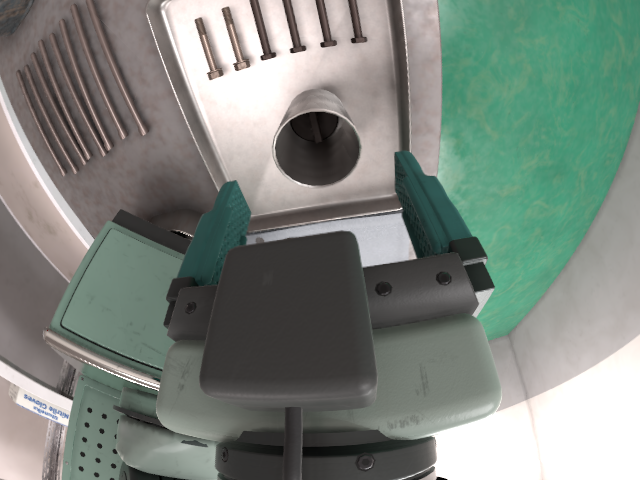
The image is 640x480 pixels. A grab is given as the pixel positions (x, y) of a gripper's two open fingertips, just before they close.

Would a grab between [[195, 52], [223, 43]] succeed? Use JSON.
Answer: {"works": true}

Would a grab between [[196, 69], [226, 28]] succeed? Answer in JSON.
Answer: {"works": false, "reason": "blocked"}

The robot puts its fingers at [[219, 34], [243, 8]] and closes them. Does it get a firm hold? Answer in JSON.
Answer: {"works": true}

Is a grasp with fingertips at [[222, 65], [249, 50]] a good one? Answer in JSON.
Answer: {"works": false, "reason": "blocked"}

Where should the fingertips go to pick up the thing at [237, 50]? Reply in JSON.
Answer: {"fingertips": [[219, 41], [250, 33]]}

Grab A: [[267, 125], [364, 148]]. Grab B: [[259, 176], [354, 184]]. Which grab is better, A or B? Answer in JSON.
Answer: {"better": "A", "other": "slips"}

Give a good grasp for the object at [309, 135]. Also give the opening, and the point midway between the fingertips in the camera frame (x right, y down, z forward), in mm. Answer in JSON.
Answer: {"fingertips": [[264, 138], [370, 136]], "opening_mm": 90, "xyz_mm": [-2, -87, 206]}

